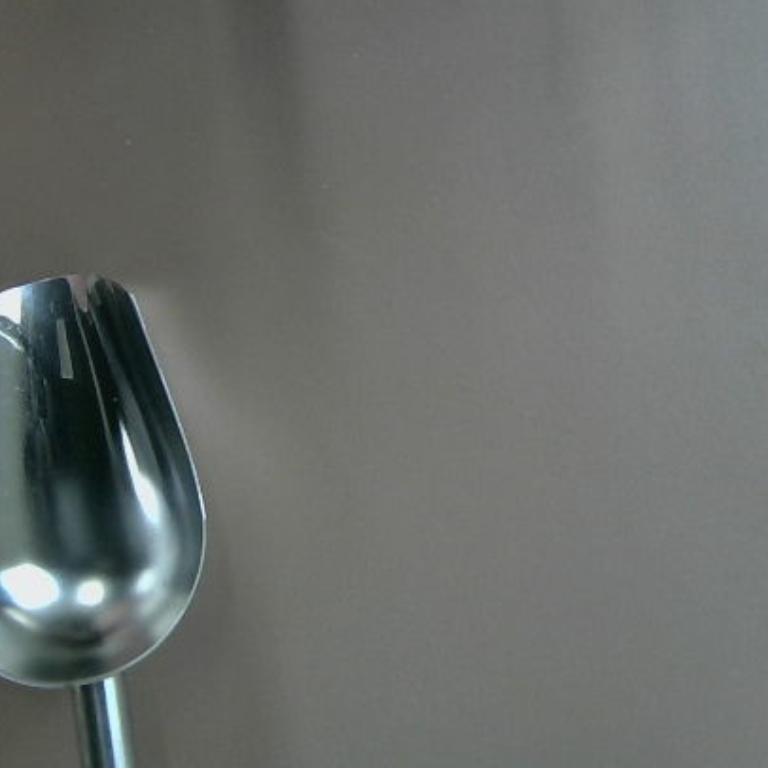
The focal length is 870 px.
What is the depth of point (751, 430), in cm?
35.5
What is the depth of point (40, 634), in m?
0.307
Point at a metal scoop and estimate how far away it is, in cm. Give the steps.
Pixel: (69, 521)
Opposite edges: (68, 277), (68, 685)
Apparent span = 685 - 277 = 408 px
True span ≈ 14.6 cm
Depth = focal length · true span / apparent span = 870 · 14.6 / 408 = 31.1 cm
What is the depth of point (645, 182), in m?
0.351
